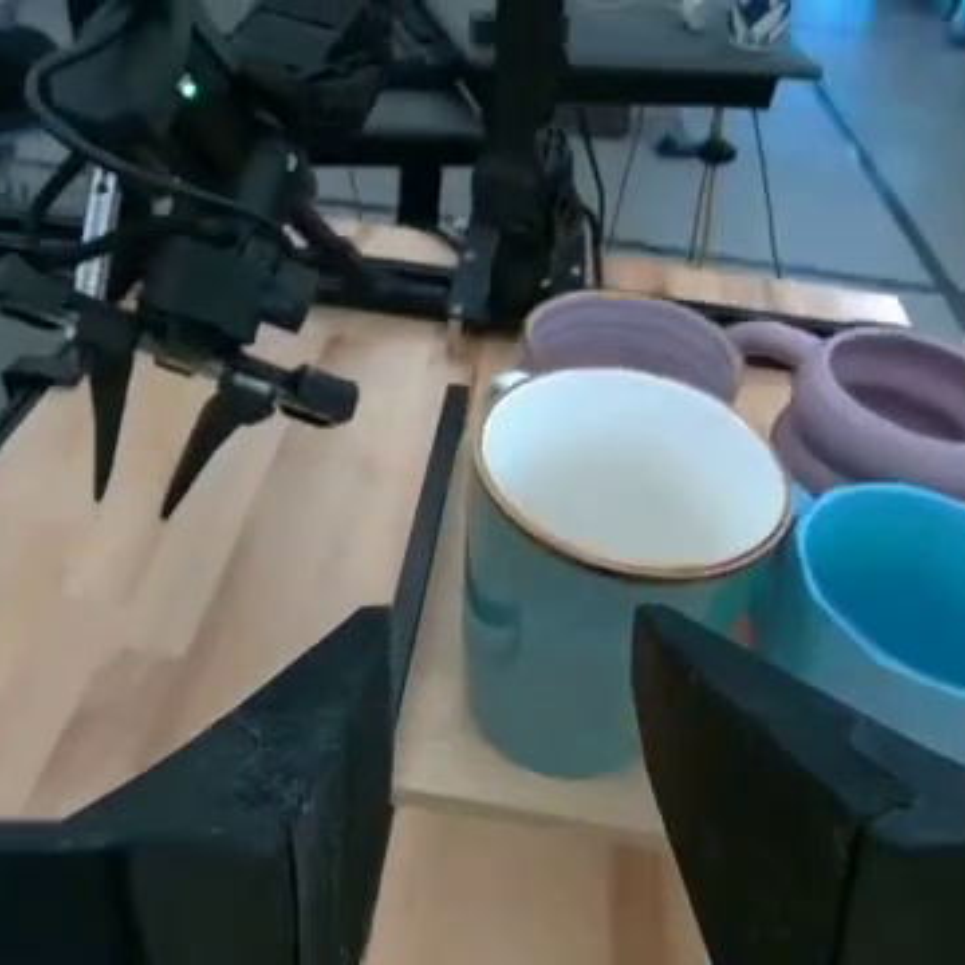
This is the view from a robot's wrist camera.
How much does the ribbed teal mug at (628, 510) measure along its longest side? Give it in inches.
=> 5 inches
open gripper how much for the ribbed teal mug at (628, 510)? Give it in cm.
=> 8 centimeters
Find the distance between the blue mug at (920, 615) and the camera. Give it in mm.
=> 312 millimeters
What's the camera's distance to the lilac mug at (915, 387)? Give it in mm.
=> 350 millimeters
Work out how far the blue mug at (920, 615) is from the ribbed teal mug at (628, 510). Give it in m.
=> 0.14 meters
